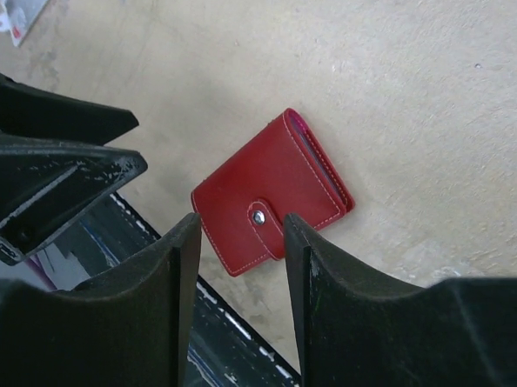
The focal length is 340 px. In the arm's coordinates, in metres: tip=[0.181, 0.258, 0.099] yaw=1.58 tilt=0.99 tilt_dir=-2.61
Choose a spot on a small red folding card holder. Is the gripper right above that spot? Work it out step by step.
Small red folding card holder: pixel (282, 173)
Where the gripper would land: (310, 202)
Error right in the picture ≈ -0.019 m
Error up in the picture ≈ 0.016 m
Picture right, in the arm's axes = (cos(yaw), sin(yaw)) = (cos(1.58), sin(1.58)) = (-0.009, 1.000)
Picture up, in the arm's axes = (-sin(yaw), cos(yaw)) = (-1.000, -0.009)
Move = error right × picture right + error up × picture up = -0.019 × (-0.009, 1.000) + 0.016 × (-1.000, -0.009) = (-0.016, -0.019) m
New position = tip + move = (0.181, 0.258) + (-0.016, -0.019) = (0.165, 0.239) m
Length of the move = √((-0.016)² + (-0.019)²) = 0.025 m
Lined up (within 0.02 m)? 0.025 ≥ 0.02, so no
